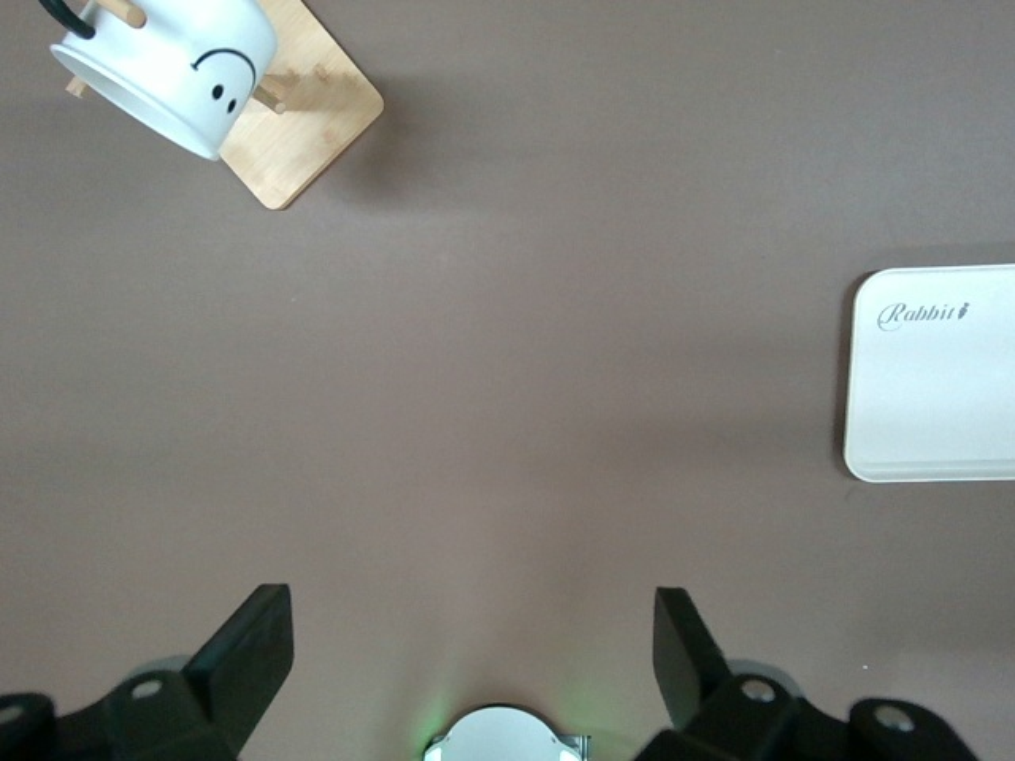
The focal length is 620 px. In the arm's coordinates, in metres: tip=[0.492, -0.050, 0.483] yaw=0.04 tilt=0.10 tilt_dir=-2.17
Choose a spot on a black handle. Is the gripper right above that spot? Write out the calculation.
Black handle: pixel (80, 30)
Going straight down, the gripper lands at: (530, 368)
Error right in the picture ≈ -0.221 m
Error up in the picture ≈ 0.224 m
Picture right, in the arm's axes = (cos(yaw), sin(yaw)) = (cos(0.04), sin(0.04)) = (0.999, 0.040)
Picture up, in the arm's axes = (-sin(yaw), cos(yaw)) = (-0.040, 0.999)
Move = error right × picture right + error up × picture up = -0.221 × (0.999, 0.040) + 0.224 × (-0.040, 0.999) = (-0.230, 0.215) m
New position = tip + move = (0.492, -0.050) + (-0.230, 0.215) = (0.262, 0.165) m
Distance to move = √((-0.230)² + 0.215²) = 0.315 m
Lined up (within 0.02 m)? 0.315 ≥ 0.02, so no
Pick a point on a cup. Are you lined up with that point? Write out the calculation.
Cup: pixel (184, 72)
Going straight down, the gripper lands at: (530, 368)
Error right in the picture ≈ -0.178 m
Error up in the picture ≈ 0.208 m
Picture right, in the arm's axes = (cos(yaw), sin(yaw)) = (cos(0.04), sin(0.04)) = (0.999, 0.040)
Picture up, in the arm's axes = (-sin(yaw), cos(yaw)) = (-0.040, 0.999)
Move = error right × picture right + error up × picture up = -0.178 × (0.999, 0.040) + 0.208 × (-0.040, 0.999) = (-0.186, 0.201) m
New position = tip + move = (0.492, -0.050) + (-0.186, 0.201) = (0.306, 0.151) m
Distance to move = √((-0.186)² + 0.201²) = 0.274 m
Lined up (within 0.02 m)? 0.274 ≥ 0.02, so no
